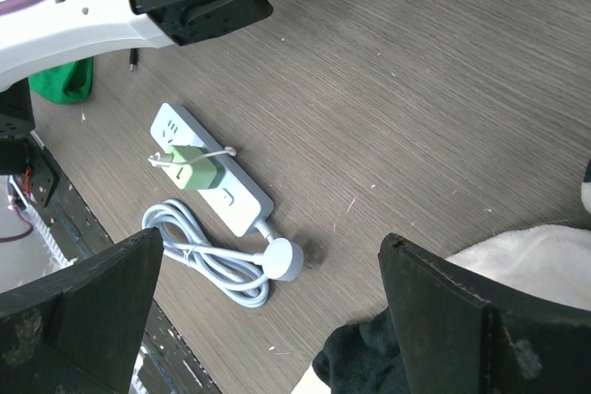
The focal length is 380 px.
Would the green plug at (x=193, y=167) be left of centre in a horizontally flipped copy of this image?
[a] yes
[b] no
b
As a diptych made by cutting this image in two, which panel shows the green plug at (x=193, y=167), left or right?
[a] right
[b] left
b
